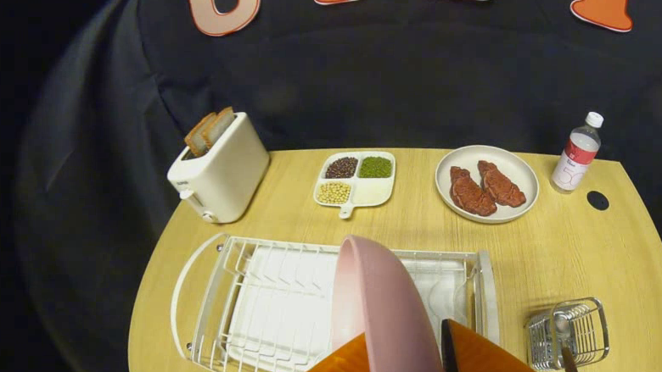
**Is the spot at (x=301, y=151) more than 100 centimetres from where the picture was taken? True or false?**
false

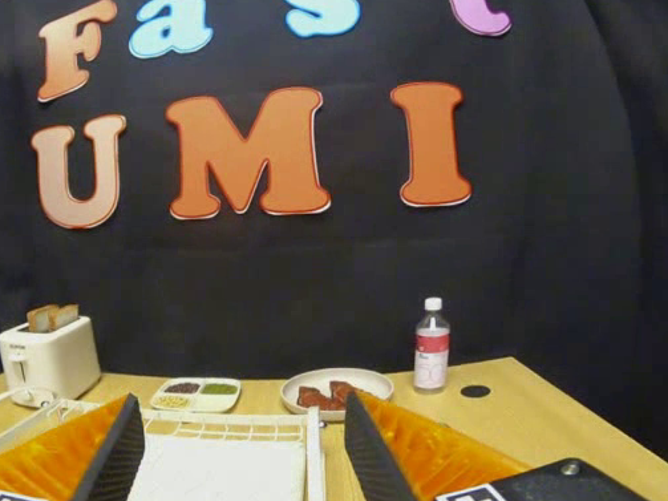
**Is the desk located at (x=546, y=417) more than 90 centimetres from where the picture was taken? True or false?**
false

